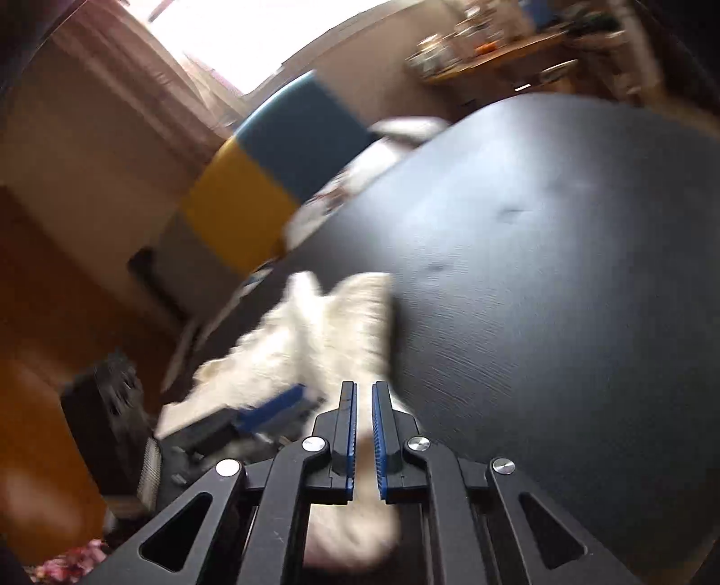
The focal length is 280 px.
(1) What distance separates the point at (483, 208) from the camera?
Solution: 202 mm
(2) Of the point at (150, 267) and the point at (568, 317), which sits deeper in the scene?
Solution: The point at (150, 267)
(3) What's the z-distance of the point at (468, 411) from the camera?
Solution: 126 mm
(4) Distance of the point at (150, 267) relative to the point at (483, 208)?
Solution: 1424 mm
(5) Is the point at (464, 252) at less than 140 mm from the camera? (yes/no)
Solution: No
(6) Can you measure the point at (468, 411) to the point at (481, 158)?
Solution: 264 mm
